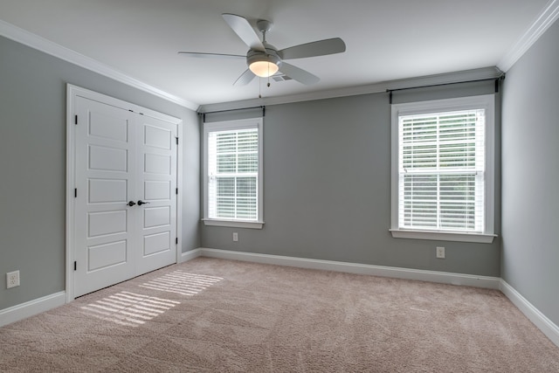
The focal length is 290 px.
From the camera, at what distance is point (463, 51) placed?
2873mm

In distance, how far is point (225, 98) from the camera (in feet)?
14.5

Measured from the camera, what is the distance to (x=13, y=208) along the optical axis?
2.49m

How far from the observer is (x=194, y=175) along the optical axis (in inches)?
188

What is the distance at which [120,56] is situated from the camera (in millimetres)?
2996

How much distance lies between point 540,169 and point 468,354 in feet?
5.38

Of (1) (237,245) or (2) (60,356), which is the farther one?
(1) (237,245)

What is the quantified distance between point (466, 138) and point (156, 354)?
3.82m

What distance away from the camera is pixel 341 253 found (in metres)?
4.00

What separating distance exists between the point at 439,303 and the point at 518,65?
8.23ft

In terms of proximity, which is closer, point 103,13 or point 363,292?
point 103,13

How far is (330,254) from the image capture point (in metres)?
4.06

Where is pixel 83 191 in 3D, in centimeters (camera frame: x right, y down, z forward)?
(-209, 6, 305)

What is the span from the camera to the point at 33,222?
2.63 meters

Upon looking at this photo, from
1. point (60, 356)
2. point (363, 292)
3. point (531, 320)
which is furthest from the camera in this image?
point (363, 292)

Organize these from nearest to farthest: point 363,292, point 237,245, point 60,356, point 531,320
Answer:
point 60,356 → point 531,320 → point 363,292 → point 237,245

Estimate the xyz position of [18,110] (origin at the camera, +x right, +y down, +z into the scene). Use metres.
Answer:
(-2.30, -0.67, 2.54)

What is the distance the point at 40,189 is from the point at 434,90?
14.5 ft

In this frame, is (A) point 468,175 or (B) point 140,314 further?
(A) point 468,175

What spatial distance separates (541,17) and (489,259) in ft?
8.10

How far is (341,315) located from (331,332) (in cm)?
33

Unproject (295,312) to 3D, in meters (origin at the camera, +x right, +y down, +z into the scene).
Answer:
(0.15, 1.19, 2.71)

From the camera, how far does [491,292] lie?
3.21m
